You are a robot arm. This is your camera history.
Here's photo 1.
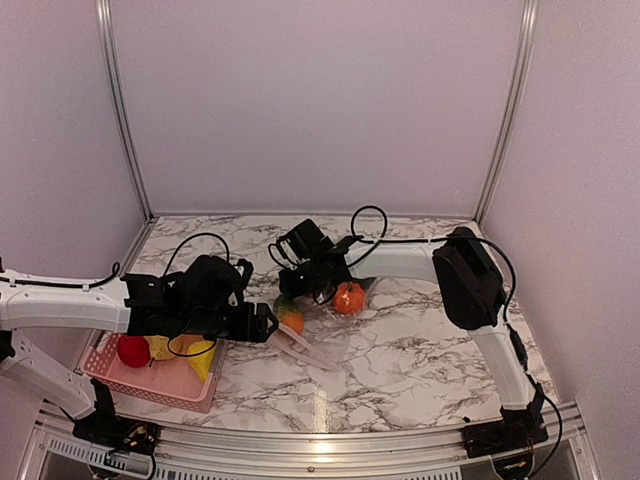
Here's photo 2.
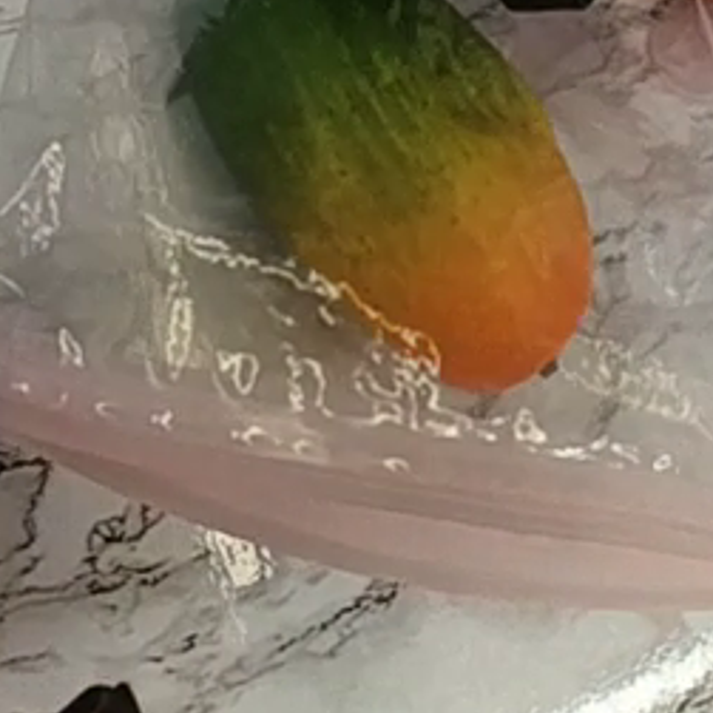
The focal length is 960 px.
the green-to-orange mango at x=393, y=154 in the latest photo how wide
~5.9 cm
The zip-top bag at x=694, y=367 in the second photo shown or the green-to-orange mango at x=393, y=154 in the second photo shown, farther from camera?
The zip-top bag
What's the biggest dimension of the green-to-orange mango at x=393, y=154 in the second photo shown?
~9.8 cm
